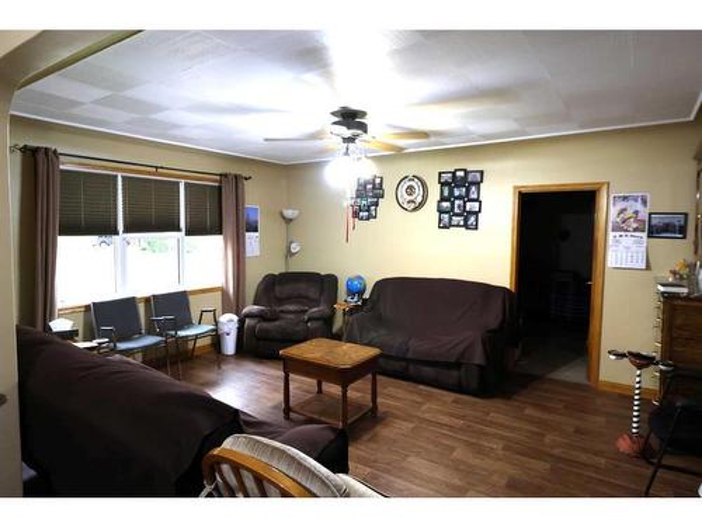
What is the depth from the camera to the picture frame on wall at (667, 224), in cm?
360.2
